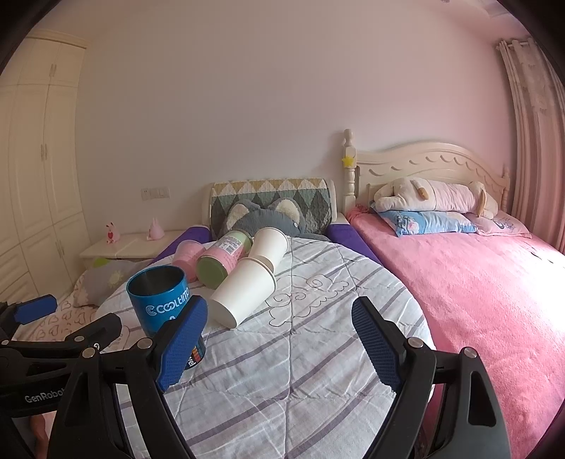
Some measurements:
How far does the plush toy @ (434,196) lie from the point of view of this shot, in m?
about 1.019 m
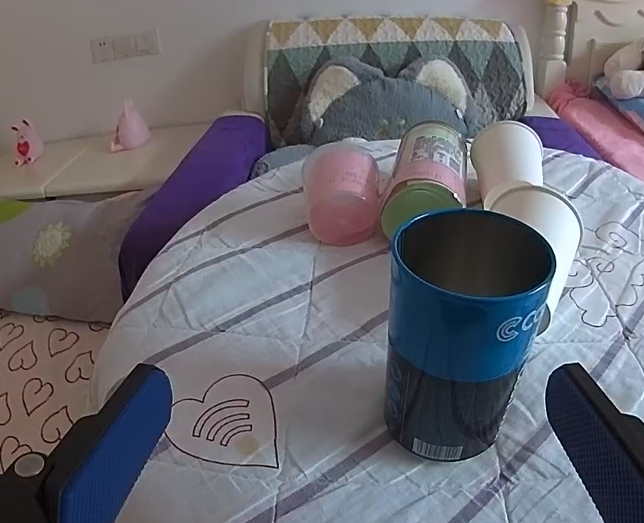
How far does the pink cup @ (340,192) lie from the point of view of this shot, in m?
about 0.340 m
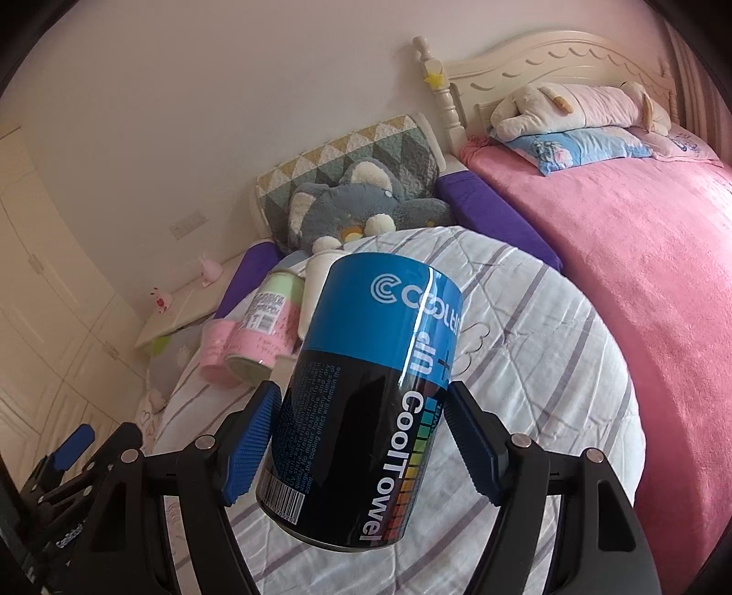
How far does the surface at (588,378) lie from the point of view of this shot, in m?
about 0.161 m
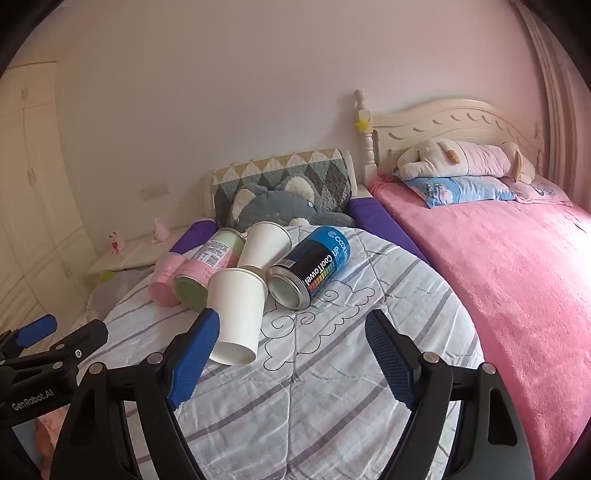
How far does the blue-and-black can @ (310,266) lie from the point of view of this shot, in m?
about 0.256 m
